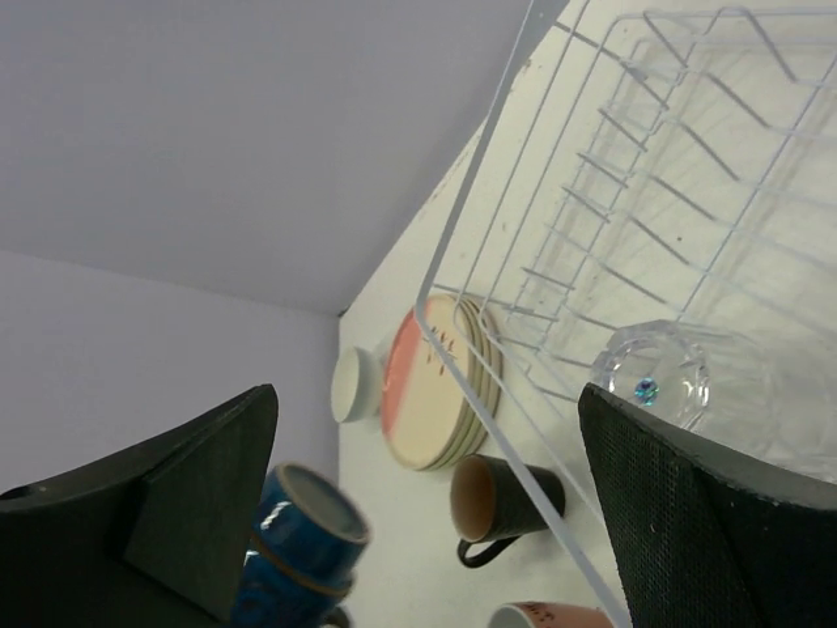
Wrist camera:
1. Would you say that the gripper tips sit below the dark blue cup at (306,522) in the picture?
no
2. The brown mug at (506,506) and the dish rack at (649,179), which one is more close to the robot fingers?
the brown mug
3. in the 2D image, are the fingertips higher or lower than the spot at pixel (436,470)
higher
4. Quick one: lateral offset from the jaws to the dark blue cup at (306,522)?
1.7in to the left
